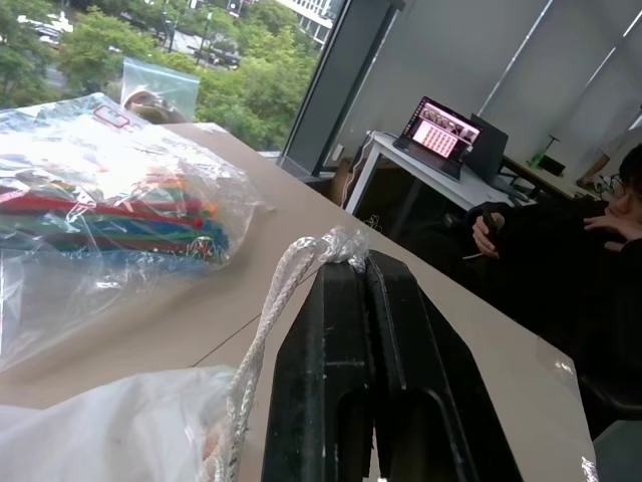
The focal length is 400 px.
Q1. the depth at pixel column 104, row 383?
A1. 0.263 metres

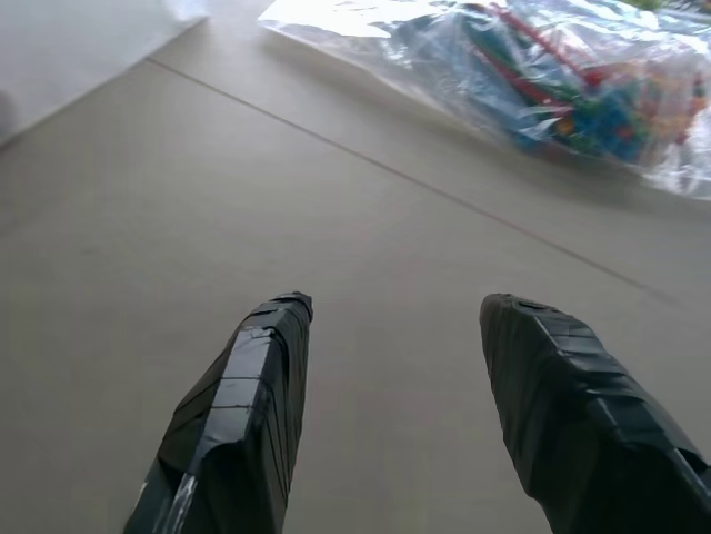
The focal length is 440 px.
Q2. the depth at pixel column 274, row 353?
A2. 0.068 metres

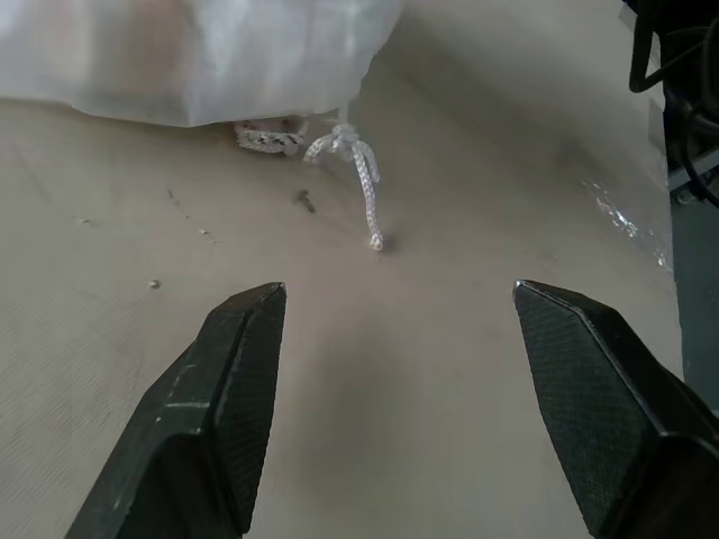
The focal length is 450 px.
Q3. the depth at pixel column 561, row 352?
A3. 0.083 metres

